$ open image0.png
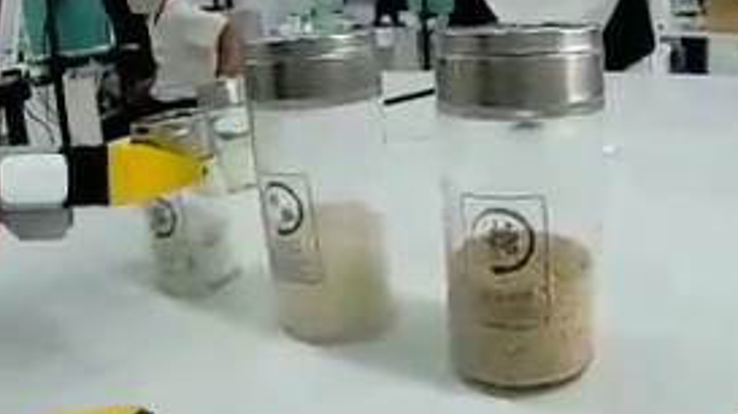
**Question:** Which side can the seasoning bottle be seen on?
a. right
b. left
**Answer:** b.

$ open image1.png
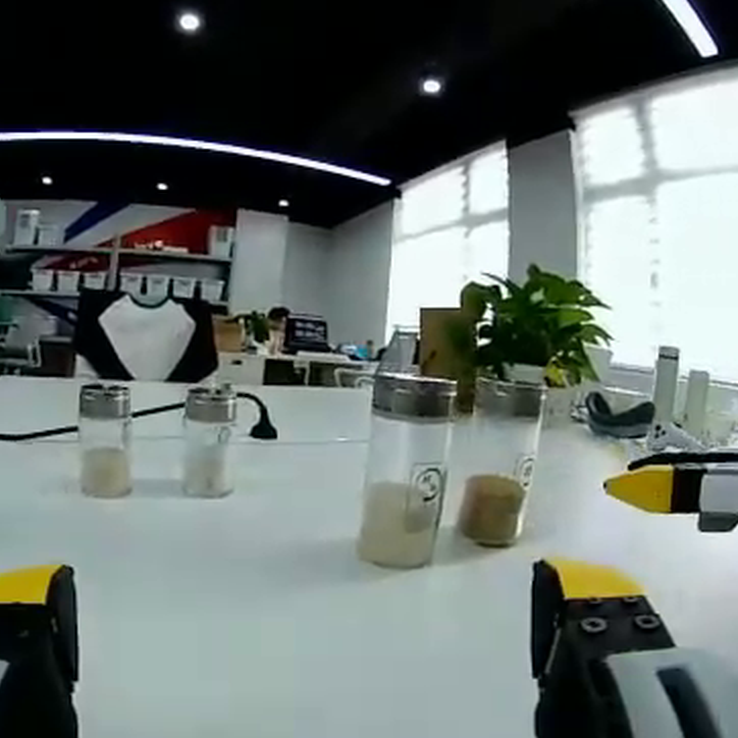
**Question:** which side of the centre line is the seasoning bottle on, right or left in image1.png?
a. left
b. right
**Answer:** b.

